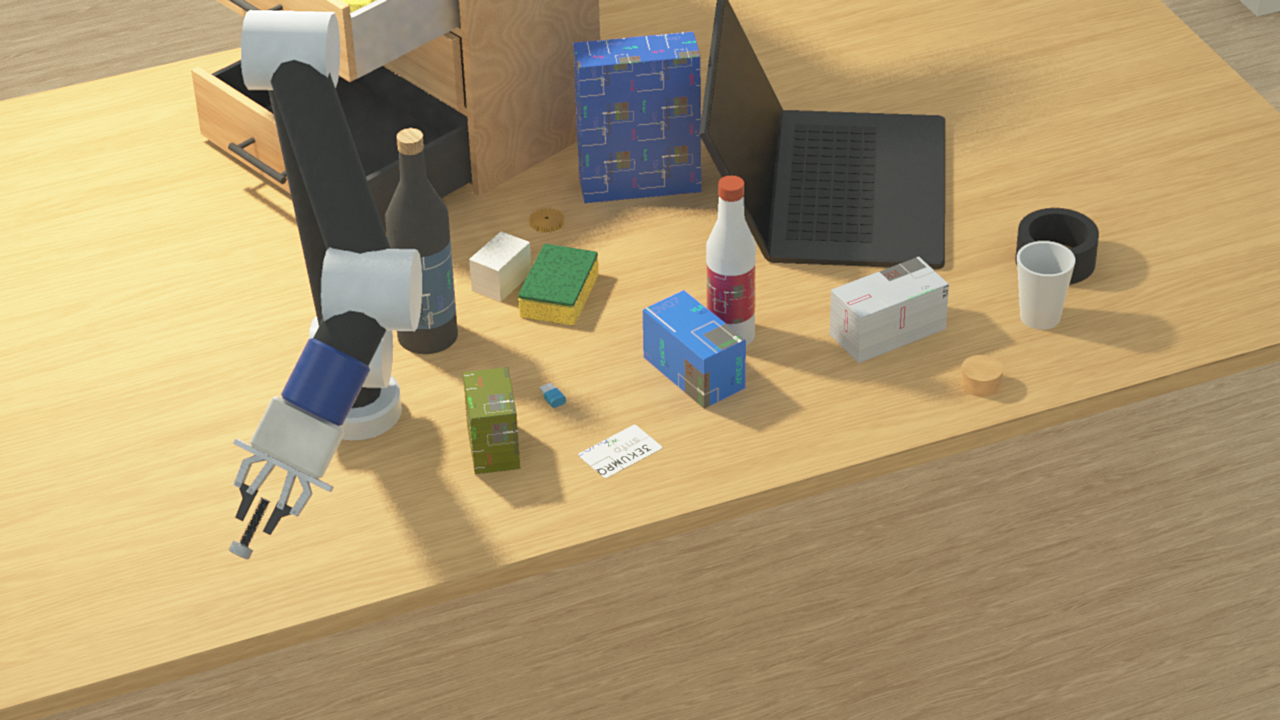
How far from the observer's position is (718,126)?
3.337m

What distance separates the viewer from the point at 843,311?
322.7cm

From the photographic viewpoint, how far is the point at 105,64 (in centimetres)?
522.3

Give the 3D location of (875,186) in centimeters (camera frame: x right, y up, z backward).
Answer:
(31.3, 23.0, -350.4)

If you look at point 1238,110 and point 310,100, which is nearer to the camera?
point 310,100

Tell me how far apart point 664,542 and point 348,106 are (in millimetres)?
903

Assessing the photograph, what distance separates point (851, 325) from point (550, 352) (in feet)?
1.224

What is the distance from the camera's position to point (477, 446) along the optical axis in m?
3.067

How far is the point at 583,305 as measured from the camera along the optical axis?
333.2cm

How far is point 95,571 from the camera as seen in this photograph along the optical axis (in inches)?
117.30

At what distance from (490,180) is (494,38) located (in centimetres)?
21.4

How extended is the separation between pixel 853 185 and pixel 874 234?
0.110 meters

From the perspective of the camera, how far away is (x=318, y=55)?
2.681 m

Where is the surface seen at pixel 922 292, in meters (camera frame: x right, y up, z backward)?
(0.345, 0.083, -3.228)

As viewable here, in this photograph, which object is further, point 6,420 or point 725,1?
point 725,1

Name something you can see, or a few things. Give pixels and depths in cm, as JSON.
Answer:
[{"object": "box", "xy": [638, 116], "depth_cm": 343.0}]

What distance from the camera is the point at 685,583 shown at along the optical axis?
405.8 centimetres

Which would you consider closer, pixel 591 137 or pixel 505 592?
pixel 591 137
